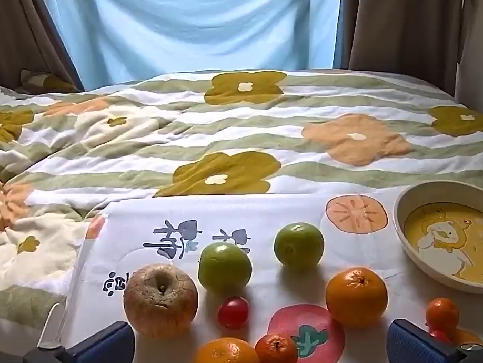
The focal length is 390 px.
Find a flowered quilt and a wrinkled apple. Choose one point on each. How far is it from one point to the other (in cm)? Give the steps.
Flowered quilt: pixel (214, 134), depth ≈ 105.2 cm
Wrinkled apple: pixel (160, 301), depth ≈ 33.2 cm
Difference in the image plane ≈ 33.7 cm
Depth difference = 105.2 - 33.2 = 72.0 cm
Total distance = sqrt(difference in the image plane^2 + depth difference^2) = sqrt(33.7^2 + 72.0^2) = 79.5 cm
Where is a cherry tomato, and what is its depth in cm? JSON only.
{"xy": [234, 311], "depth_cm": 36.8}
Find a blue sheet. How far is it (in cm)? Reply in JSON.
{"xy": [193, 2], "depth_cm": 142.3}
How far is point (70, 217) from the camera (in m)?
0.821
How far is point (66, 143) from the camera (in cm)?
104.6
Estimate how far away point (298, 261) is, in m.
0.412
